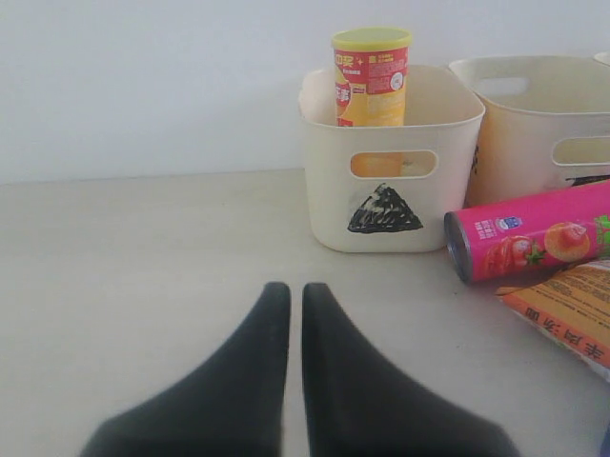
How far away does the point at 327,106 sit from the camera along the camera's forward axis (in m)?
0.627

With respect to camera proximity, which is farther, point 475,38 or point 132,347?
point 475,38

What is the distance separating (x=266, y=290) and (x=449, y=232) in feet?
0.587

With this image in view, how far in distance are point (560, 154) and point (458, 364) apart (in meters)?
0.292

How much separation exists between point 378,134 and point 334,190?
73 mm

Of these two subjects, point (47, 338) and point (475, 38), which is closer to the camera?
point (47, 338)

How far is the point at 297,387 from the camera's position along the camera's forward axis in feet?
0.363

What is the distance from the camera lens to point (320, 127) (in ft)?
1.369

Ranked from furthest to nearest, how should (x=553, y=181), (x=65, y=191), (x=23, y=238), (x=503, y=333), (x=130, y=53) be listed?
(x=65, y=191) → (x=130, y=53) → (x=23, y=238) → (x=553, y=181) → (x=503, y=333)

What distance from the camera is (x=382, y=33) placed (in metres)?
0.416

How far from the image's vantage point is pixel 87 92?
62.6cm

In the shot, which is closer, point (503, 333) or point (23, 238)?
point (503, 333)

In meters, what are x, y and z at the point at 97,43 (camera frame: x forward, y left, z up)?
(0.595, 0.258, 0.206)

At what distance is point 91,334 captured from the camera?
40.4cm

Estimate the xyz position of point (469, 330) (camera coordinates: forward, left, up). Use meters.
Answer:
(0.389, -0.137, -0.102)

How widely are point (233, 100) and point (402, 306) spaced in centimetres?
37.2

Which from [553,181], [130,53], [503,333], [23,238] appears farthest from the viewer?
[130,53]

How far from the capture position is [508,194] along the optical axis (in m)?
0.477

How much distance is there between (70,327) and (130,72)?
1.136 ft

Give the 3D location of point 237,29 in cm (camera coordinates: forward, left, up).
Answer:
(59.4, 8.2, 22.5)

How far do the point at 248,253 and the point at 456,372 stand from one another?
0.791ft

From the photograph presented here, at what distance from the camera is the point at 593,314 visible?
1.065ft

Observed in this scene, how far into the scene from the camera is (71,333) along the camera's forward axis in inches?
15.98
